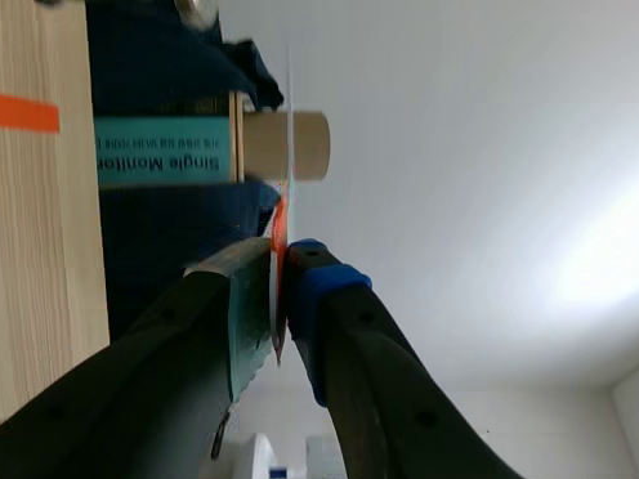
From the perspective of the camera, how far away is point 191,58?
0.478 m

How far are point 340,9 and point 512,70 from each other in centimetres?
35.7

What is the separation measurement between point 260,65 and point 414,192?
0.739 meters

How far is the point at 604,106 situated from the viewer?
40.75 inches

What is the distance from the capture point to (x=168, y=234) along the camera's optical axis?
49.7 centimetres

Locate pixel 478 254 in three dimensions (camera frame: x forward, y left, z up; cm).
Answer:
(147.1, -46.7, -4.4)

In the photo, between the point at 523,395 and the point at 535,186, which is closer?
the point at 535,186

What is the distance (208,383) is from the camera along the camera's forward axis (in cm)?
9.1

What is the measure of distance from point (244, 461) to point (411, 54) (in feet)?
5.667

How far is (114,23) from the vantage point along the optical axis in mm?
453

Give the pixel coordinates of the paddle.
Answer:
(280, 214)

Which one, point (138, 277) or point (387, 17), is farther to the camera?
point (387, 17)

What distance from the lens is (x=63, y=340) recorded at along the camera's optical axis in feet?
1.191

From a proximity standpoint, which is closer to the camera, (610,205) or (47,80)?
(47,80)

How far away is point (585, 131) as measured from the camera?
1.090m

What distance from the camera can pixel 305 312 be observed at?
10.5cm

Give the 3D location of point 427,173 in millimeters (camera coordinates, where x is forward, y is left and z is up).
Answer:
(1200, -257, 158)

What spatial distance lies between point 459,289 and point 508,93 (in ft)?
2.549
